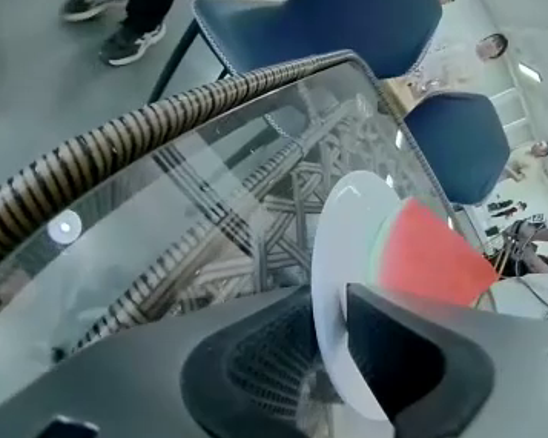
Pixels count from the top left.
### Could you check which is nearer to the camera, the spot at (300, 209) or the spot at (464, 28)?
the spot at (300, 209)

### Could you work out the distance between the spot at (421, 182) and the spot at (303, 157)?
21 cm

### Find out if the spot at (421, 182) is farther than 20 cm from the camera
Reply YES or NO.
YES

